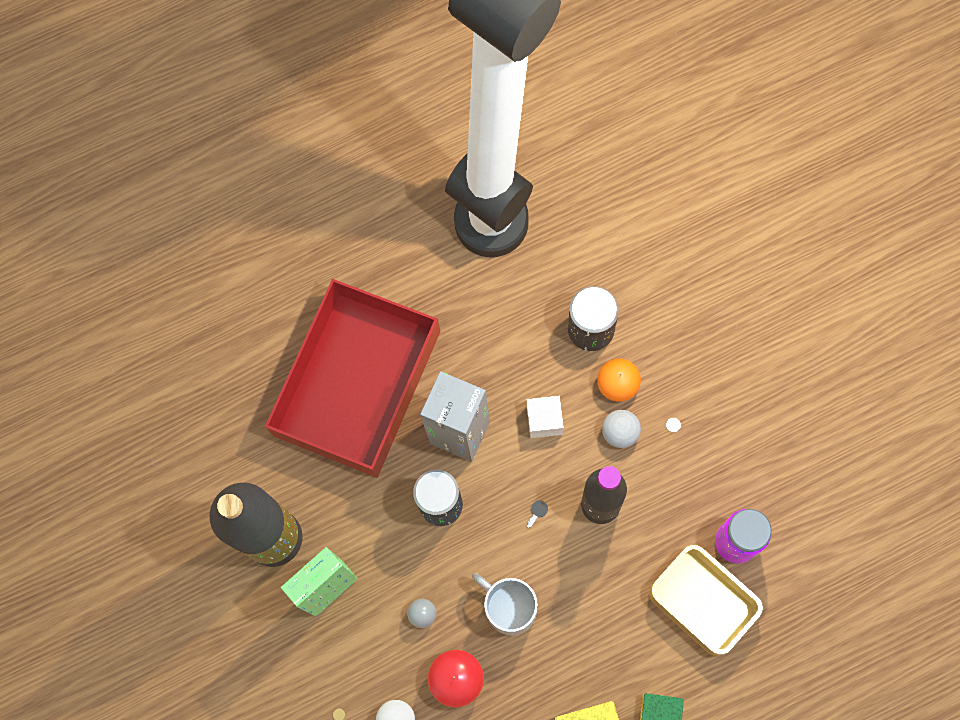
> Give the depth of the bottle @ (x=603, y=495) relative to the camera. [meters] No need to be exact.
1.8 metres
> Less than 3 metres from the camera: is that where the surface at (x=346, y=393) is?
Yes
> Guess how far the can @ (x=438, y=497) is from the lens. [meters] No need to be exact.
1.9 metres
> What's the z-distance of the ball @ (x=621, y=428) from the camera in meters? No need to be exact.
2.0 metres
